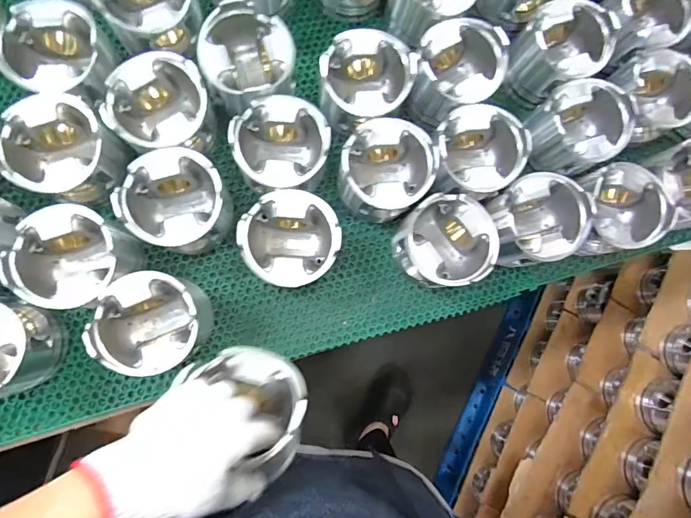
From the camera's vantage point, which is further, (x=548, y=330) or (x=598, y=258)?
(x=548, y=330)

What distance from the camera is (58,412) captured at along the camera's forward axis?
0.497m

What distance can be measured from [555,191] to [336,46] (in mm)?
335

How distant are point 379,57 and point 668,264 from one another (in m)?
0.740

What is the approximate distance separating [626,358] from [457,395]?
1.572 feet

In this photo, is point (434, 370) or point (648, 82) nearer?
point (648, 82)

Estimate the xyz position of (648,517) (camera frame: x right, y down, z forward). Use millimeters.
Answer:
(505, 432, 662)

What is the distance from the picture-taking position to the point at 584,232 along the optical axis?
0.504 meters

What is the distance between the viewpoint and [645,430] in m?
0.761

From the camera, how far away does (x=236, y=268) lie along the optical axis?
21.32 inches

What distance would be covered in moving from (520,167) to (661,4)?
0.340m

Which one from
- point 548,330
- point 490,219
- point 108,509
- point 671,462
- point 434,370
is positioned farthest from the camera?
point 434,370

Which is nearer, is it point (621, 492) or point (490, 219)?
point (490, 219)

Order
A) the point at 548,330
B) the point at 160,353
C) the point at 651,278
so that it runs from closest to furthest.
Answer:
the point at 160,353, the point at 651,278, the point at 548,330

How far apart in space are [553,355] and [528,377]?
91mm

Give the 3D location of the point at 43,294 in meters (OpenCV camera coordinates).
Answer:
(-0.341, 0.040, 0.455)

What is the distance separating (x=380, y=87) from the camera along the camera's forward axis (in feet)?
1.815

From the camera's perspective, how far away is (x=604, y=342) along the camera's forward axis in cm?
92.0

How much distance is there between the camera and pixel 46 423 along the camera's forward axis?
495 millimetres

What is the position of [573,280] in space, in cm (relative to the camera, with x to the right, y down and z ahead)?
(58.6, 5.6, 103.7)

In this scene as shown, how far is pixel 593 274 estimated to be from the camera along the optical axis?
0.975 m

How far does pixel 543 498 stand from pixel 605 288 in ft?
1.607

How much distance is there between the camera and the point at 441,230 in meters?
0.534
